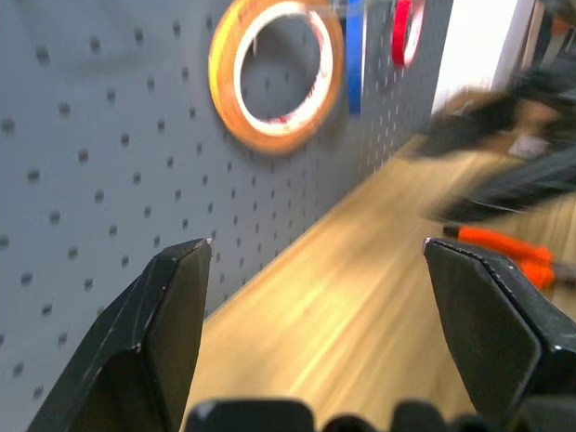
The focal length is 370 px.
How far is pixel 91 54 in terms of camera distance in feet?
0.59

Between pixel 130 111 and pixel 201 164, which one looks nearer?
pixel 130 111

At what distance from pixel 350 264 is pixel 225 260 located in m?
0.13

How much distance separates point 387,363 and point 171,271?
25.6 centimetres

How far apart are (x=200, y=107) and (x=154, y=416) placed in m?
0.21

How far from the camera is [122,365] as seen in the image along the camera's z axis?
0.200 ft

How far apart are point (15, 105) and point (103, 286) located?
11.8 centimetres

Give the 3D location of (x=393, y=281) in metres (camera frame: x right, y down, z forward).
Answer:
(0.104, 0.064, 0.361)

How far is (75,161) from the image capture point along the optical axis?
0.629 feet

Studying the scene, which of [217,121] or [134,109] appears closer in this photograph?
[134,109]

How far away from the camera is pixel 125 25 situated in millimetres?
189

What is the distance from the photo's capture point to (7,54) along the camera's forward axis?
15.4 centimetres

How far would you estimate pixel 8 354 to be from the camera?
0.20 meters

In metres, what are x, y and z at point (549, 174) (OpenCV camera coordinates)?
(0.095, -0.015, 0.131)

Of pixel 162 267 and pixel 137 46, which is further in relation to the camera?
pixel 137 46

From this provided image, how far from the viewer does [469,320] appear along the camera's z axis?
0.08 meters

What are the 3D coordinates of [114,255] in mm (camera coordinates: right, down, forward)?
(-110, 25, 231)

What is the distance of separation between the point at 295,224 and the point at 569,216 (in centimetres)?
33.9

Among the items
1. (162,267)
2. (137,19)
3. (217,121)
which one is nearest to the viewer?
(162,267)

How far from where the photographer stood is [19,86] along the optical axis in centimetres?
16.1

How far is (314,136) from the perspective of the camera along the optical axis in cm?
36.6

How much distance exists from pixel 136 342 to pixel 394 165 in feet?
1.72

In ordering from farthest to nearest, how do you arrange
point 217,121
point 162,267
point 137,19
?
point 217,121 > point 137,19 > point 162,267
